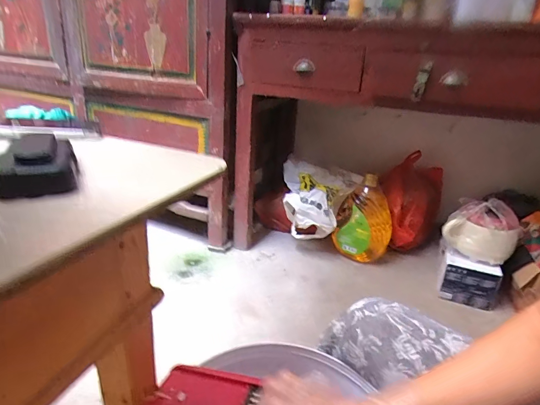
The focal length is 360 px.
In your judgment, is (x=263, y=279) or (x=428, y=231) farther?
(x=428, y=231)

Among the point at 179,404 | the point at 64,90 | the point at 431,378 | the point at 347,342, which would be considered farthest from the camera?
the point at 64,90

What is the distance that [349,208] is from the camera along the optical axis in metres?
1.378

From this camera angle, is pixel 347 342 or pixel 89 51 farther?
pixel 89 51

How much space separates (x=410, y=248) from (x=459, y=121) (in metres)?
0.549

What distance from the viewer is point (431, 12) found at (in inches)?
51.12

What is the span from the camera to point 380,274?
4.152ft

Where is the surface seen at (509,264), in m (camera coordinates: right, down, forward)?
(0.761, 0.196, 1.129)

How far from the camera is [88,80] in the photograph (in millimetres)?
1289

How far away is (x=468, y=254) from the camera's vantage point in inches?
46.49

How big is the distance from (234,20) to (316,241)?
2.789 ft

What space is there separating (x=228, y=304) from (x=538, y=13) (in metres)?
1.313

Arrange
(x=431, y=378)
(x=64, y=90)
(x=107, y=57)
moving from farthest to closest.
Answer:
(x=64, y=90) → (x=107, y=57) → (x=431, y=378)

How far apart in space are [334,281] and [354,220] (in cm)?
24.1

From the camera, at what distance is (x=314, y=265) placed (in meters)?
1.341

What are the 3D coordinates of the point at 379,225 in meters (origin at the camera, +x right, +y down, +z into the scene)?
(0.418, 0.089, 1.362)

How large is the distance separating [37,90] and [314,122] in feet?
3.793

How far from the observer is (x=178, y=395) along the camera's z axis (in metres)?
0.426

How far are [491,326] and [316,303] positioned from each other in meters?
0.545

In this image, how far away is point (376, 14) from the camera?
52.82 inches

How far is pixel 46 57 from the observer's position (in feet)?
4.285

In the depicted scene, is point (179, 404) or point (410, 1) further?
point (410, 1)

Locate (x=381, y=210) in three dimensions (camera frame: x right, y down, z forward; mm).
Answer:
(442, 34, 1410)
